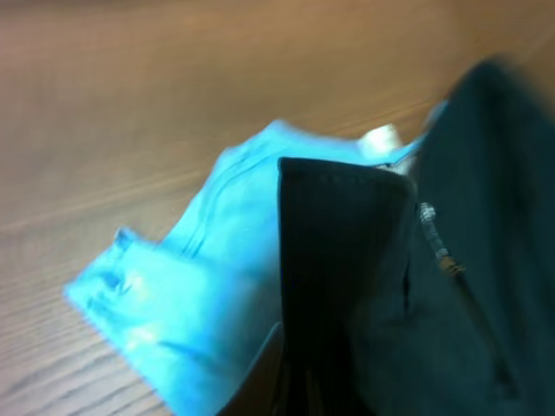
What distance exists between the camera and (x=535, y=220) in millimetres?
324

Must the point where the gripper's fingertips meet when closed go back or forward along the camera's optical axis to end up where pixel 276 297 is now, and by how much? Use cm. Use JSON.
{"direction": "forward", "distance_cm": 16.7}

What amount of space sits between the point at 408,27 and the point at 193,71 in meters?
0.228

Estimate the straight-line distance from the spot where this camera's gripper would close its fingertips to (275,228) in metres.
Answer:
0.181

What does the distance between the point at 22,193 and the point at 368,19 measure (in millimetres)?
338

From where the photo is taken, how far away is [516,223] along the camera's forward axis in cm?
32.2

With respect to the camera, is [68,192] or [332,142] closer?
[68,192]

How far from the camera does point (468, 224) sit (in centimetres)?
31.2

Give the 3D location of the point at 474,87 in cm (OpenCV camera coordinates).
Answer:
(19.7, -12.1, 36.3)

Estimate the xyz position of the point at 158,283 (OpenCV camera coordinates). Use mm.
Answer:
(-77, 49, 249)

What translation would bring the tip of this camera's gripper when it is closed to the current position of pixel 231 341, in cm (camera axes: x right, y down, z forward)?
(-3.4, 5.4, 15.6)

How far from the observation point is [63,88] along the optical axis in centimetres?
28.5

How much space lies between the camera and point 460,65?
0.380 metres

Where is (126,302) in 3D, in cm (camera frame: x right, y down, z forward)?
(-9.6, 6.1, 24.5)

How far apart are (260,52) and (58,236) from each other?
218 mm

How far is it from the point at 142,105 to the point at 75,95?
4.8 cm

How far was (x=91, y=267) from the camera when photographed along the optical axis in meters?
0.254

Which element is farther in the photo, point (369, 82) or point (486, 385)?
point (369, 82)

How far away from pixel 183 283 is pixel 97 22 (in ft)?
0.730

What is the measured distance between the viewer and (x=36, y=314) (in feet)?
0.795

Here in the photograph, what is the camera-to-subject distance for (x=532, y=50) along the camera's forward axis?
37.0 centimetres

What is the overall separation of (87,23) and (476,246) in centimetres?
36.7

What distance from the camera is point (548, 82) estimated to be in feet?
1.194

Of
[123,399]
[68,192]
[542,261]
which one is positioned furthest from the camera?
[542,261]

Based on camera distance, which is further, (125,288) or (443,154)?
(443,154)

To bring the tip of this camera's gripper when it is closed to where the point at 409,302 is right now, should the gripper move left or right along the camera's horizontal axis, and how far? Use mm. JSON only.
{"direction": "right", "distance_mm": 97}

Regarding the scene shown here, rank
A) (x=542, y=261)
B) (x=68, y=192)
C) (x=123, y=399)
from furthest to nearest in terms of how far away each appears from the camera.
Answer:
(x=542, y=261), (x=68, y=192), (x=123, y=399)
